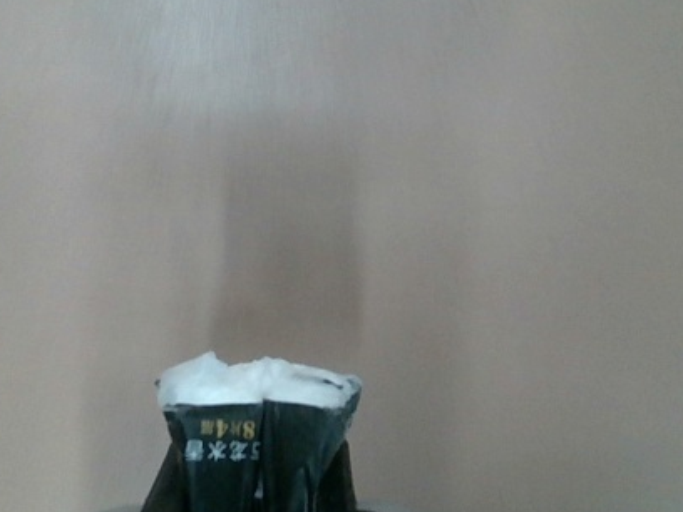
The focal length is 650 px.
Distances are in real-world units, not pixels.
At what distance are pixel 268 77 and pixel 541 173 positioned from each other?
102 millimetres

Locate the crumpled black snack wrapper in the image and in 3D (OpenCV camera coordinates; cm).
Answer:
[255,457], at (-1.7, 3.9, 12.7)

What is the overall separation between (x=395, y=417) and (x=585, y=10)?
0.159m

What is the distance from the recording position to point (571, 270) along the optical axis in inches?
9.50

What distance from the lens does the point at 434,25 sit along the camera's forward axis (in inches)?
8.68

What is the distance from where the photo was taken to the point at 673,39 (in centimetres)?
23.2

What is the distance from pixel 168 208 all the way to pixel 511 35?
0.433 feet

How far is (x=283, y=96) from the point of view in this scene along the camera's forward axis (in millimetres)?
217

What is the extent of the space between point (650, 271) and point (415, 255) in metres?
0.088

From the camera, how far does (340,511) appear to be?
12.7 cm

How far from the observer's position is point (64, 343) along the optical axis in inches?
8.76

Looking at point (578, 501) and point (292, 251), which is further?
point (578, 501)

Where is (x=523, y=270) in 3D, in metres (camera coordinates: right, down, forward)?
(0.065, 0.005, 0.239)

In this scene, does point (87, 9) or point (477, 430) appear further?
point (477, 430)

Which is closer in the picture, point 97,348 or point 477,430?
point 97,348

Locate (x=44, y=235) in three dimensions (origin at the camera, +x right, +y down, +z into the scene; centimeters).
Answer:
(-10.2, -0.7, 21.5)

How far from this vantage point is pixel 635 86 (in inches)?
9.17

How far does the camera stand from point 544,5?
224 millimetres
